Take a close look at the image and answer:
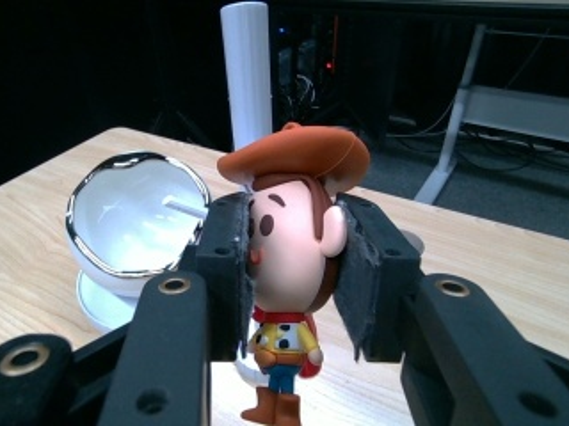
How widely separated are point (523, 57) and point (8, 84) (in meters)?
1.77

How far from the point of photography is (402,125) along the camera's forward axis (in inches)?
81.46

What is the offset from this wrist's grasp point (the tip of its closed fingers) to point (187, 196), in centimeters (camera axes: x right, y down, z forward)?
(-9.6, -2.3, 26.1)

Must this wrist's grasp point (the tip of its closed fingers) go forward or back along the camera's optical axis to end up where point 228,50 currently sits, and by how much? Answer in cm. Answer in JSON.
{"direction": "forward", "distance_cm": 5.7}

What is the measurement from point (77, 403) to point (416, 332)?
0.06 metres

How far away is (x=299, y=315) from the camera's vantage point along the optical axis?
8.9 cm

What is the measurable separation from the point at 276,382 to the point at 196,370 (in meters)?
0.03

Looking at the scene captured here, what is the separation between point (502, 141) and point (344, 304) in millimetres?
2059

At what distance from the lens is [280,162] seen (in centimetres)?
9.5

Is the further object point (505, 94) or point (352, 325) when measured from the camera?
point (505, 94)

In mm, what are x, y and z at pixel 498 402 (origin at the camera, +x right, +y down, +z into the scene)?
(26, 23, 49)

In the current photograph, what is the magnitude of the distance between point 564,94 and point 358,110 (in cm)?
79.7

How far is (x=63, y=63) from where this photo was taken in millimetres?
1088

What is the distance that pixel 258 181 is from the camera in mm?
99

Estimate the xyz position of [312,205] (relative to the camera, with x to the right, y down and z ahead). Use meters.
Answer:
(0.007, -0.002, 0.094)

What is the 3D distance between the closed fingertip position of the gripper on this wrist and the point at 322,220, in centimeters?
2.2

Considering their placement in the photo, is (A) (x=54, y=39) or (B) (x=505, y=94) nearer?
(A) (x=54, y=39)

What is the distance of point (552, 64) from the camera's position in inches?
59.82

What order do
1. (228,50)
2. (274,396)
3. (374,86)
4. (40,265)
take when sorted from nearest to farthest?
(274,396) → (228,50) → (40,265) → (374,86)

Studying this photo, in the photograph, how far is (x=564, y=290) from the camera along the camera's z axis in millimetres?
370

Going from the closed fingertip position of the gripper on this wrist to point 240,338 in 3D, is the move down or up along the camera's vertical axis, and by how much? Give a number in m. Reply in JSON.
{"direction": "down", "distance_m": 0.020}

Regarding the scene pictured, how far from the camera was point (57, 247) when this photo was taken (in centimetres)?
43.7

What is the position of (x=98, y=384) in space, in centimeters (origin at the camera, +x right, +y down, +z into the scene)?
(-3.2, 2.9, 6.4)

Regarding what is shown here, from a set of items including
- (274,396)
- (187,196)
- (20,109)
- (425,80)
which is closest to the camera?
(274,396)

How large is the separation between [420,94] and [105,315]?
197.3 cm

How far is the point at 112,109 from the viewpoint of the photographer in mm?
1298

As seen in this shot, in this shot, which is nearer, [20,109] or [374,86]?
[20,109]
